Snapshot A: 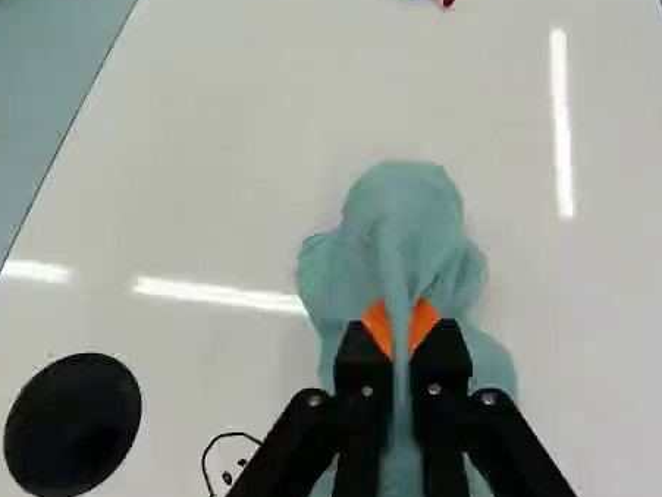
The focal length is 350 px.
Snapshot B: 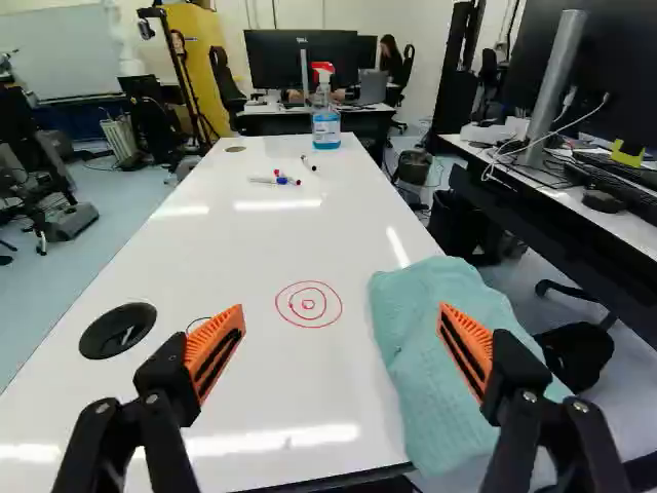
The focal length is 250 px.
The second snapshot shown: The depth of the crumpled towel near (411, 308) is thirty-two centimetres.
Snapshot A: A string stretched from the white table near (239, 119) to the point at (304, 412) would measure twenty-nine centimetres.
